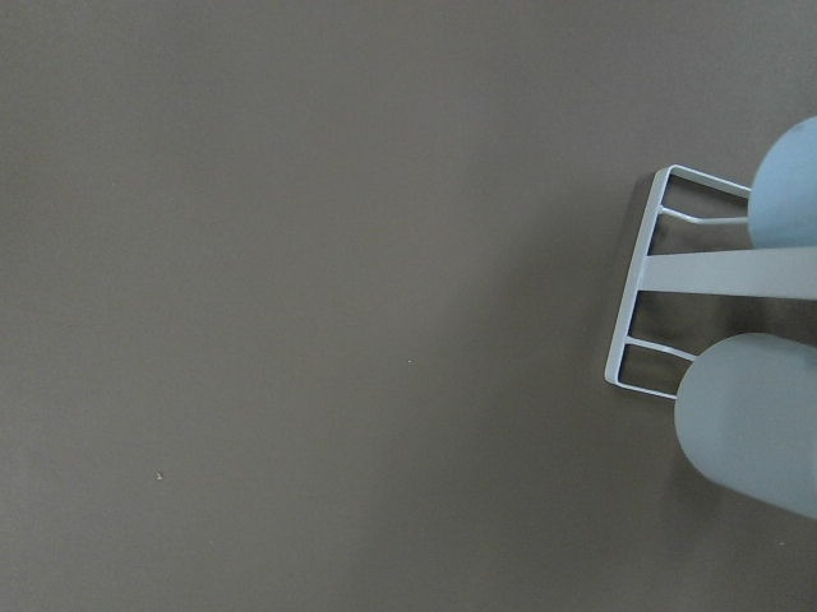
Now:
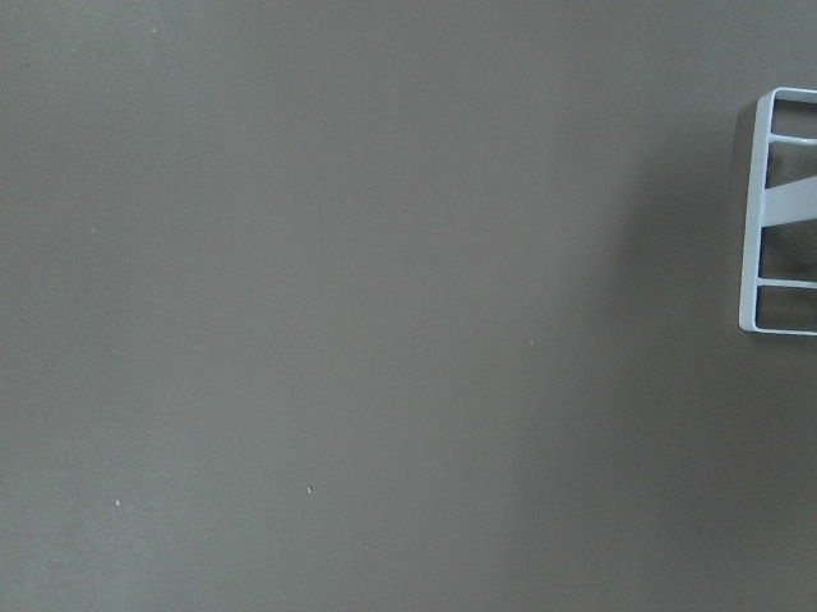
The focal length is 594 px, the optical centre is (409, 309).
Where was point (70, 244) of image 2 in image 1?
out of view
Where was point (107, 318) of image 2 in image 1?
out of view
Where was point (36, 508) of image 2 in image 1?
out of view
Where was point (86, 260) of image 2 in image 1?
out of view
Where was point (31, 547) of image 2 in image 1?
out of view
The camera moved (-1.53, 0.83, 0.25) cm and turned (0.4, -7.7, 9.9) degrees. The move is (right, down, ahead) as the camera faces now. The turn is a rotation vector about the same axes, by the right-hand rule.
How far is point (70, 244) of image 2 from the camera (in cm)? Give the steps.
Match in image 1: out of view, so can't triangulate
Depth by eye ≈ 27.7 cm
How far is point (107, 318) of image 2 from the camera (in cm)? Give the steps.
Match in image 1: out of view, so can't triangulate
Depth by eye ≈ 27.8 cm
